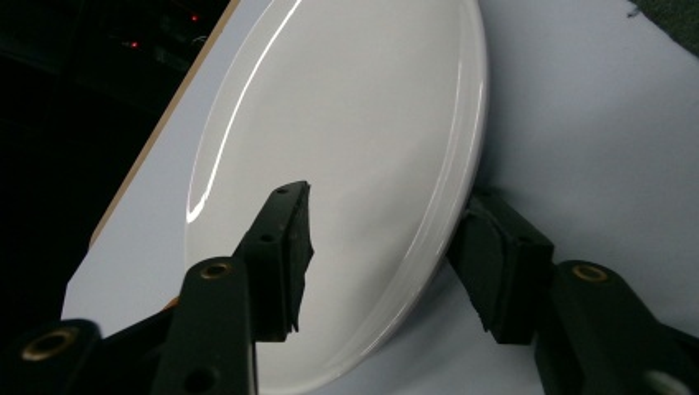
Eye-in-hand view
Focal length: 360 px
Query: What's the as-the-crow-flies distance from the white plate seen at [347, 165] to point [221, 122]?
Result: ~0.122 m.
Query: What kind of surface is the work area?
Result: A pale, smooth tabletop with a tan edge
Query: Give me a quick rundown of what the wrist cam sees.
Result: A glossy white plate lies on a pale tabletop, with a black two-finger gripper straddling its edge. Past the table edge it's dark with a few small red lights, and there's a bit of dark green material in the top right corner.
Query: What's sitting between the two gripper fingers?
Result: The rim of a white plate
